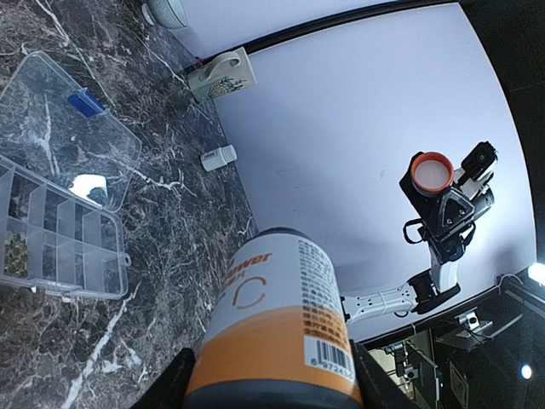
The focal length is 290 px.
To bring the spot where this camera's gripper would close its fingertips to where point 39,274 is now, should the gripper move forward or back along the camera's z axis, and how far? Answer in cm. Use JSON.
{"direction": "forward", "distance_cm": 3.3}

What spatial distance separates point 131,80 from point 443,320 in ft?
3.445

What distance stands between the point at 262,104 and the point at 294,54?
0.619ft

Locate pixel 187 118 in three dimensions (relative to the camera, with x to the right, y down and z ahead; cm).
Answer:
(-14.4, -16.3, 51.4)

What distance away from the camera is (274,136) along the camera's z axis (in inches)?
33.10

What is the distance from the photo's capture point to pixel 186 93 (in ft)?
1.800

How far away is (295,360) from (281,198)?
31.25 inches

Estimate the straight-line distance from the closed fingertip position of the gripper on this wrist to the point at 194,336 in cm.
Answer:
22.6

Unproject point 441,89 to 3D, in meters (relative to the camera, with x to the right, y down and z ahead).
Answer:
(0.554, -0.364, 0.754)

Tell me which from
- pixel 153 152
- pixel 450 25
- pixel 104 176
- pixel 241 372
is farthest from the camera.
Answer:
pixel 450 25

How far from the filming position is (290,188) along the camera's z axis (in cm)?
84.8

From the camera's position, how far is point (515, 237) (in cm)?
75.3

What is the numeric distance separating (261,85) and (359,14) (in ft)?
1.306

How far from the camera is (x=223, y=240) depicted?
49.3 cm

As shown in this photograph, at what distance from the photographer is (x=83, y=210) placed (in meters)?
0.179

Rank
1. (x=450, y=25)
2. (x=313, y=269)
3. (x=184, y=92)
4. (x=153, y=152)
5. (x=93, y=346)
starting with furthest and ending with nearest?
(x=450, y=25)
(x=184, y=92)
(x=153, y=152)
(x=93, y=346)
(x=313, y=269)

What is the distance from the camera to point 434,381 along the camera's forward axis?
67.5cm

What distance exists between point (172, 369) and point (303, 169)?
0.791 m

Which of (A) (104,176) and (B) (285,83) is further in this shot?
(B) (285,83)

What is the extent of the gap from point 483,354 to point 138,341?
518.6 centimetres

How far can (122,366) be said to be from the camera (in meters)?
0.172

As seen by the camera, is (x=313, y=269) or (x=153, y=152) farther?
(x=153, y=152)

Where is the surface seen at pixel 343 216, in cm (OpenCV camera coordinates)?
(23.0, 3.2, 83.6)

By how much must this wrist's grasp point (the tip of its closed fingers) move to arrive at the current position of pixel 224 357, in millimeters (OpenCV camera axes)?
(-13, -16, -25)

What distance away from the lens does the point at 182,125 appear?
476mm

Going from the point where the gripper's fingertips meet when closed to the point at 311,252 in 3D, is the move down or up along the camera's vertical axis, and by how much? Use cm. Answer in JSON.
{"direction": "up", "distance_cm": 3.5}

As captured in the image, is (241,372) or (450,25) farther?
(450,25)
